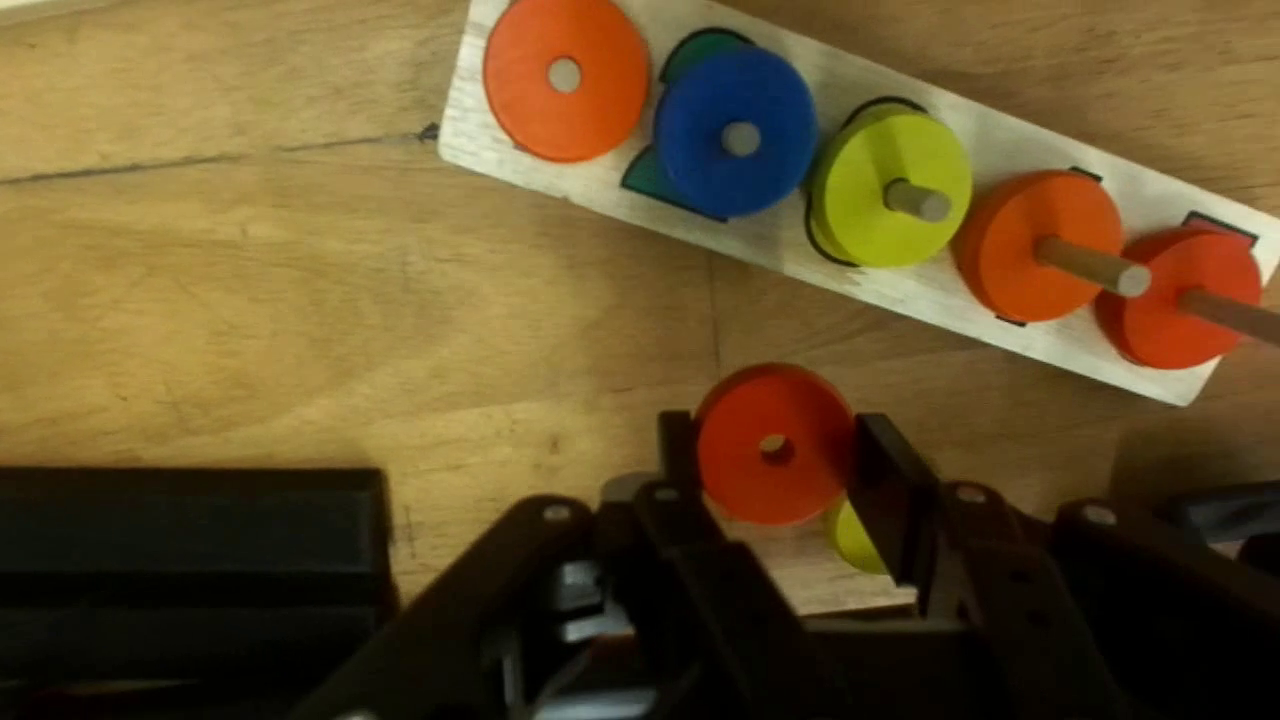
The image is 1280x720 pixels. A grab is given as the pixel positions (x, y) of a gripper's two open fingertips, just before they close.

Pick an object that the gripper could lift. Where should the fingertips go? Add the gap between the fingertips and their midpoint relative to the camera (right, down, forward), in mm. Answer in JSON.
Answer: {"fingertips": [[992, 359], [1104, 127]], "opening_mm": 59, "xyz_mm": [98, -28, 178]}

